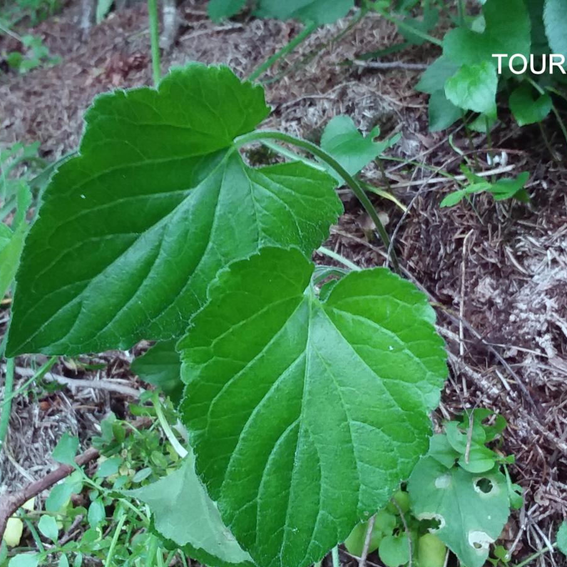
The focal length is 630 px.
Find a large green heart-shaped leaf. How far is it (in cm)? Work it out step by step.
Pixel: (158, 216)
Opposite edges: (7, 345), (265, 114)
Size in the image = sqrt((265 - 7)^2 + (345 - 114)^2) = 346 px
True size ≈ 11.9 cm
Distance = focal length * true size / size in the image = 630 * 11.9 / 346 = 21.7 cm
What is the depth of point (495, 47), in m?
0.29
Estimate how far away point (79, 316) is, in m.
0.21
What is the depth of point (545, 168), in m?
0.31
